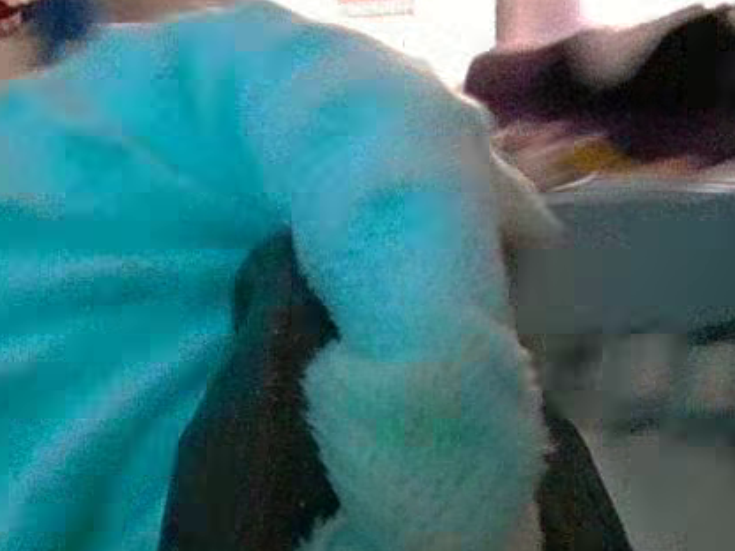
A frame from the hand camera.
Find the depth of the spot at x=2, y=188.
about 10.4 centimeters
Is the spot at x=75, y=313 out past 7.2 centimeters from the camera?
yes
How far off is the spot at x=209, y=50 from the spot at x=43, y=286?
about 4.3 centimeters
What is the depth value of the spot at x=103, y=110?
about 10.9 centimeters
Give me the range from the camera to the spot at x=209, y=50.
about 10.4 centimeters
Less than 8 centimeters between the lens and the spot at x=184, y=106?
no
